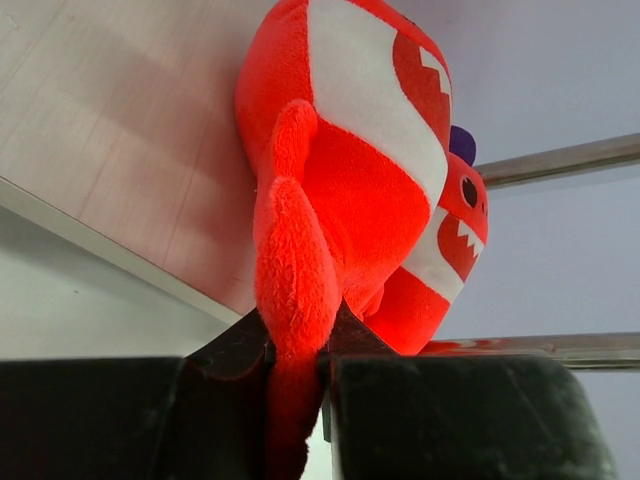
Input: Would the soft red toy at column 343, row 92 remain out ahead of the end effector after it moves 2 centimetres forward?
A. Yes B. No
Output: A
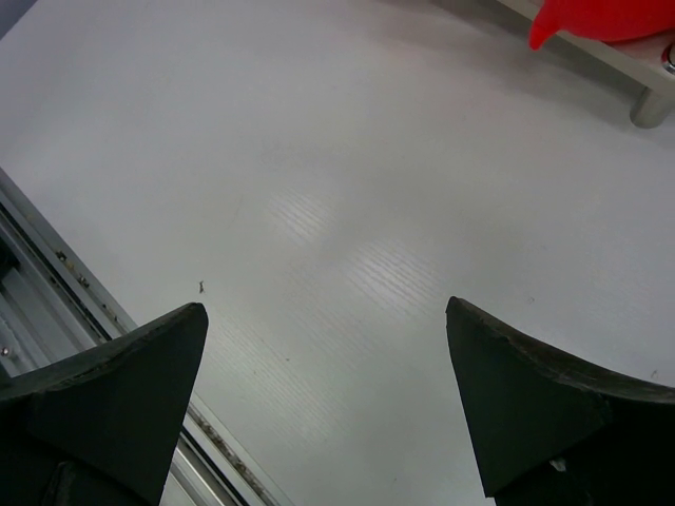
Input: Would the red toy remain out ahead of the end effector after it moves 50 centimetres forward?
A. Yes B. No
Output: B
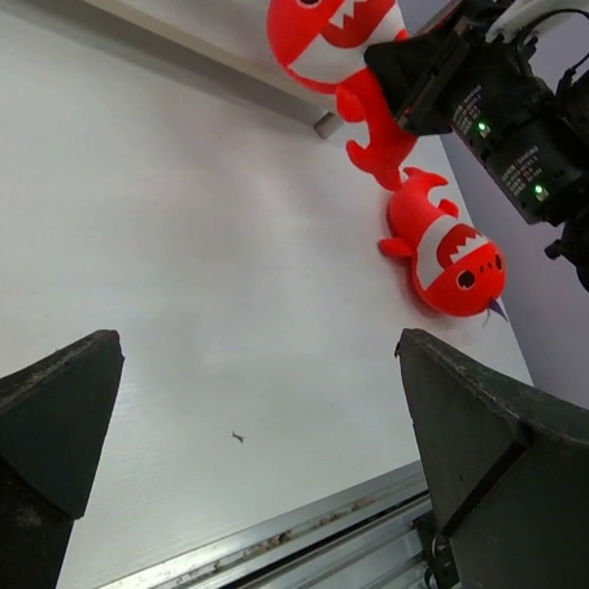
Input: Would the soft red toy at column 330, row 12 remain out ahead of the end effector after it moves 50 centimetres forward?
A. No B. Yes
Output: A
